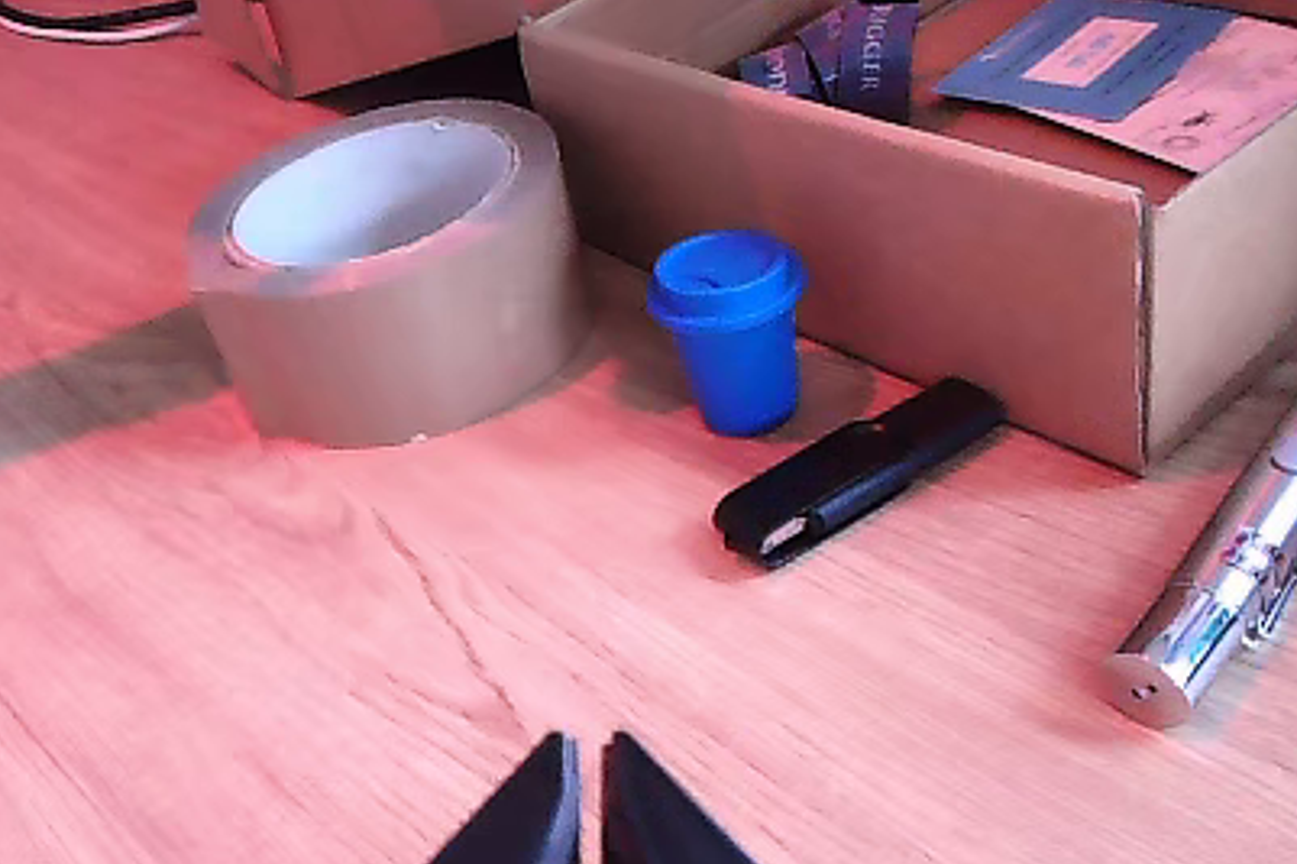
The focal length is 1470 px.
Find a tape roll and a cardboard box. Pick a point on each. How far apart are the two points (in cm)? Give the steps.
Tape roll: at (389, 266), depth ≈ 36.5 cm
Cardboard box: at (1114, 292), depth ≈ 29.1 cm
Difference across the image ≈ 15.2 cm
Depth difference = 36.5 − 29.1 = 7.4 cm
Total distance = √(difference across the image² + depth difference²) = √(15.2² + 7.4²) = 16.9 cm
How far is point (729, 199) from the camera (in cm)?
37.6
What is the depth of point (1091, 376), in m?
0.310
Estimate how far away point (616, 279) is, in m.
0.431
